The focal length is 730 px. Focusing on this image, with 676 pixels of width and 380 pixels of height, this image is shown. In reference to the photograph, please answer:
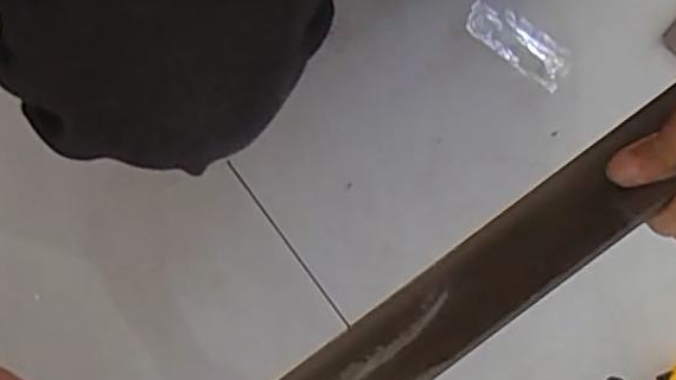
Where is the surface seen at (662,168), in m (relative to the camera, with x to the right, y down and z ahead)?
(0.159, -0.011, 0.353)

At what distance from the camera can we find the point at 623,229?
1.179 feet

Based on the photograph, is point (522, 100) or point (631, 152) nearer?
point (631, 152)

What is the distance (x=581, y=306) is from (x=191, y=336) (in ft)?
1.083

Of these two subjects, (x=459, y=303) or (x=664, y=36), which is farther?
(x=664, y=36)

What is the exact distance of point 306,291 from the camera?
0.629m

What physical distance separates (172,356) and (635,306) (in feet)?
1.278

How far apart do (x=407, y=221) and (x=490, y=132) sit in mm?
111

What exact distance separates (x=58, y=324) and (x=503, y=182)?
0.408 m

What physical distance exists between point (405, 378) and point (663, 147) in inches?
6.62

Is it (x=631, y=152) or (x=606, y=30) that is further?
(x=606, y=30)

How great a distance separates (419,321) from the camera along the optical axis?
0.377 metres

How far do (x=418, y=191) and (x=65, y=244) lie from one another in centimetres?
31.7

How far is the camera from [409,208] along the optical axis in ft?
2.129

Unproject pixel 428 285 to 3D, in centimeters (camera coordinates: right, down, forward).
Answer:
(4.9, 5.1, 39.1)

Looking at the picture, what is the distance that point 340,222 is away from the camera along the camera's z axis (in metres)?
0.646

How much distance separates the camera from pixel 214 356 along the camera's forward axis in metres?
0.605

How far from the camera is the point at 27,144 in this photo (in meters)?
0.670

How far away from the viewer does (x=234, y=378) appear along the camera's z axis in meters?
0.599

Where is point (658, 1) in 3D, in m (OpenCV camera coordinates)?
(0.300, -0.175, 0.675)

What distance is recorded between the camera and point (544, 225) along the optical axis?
383 mm
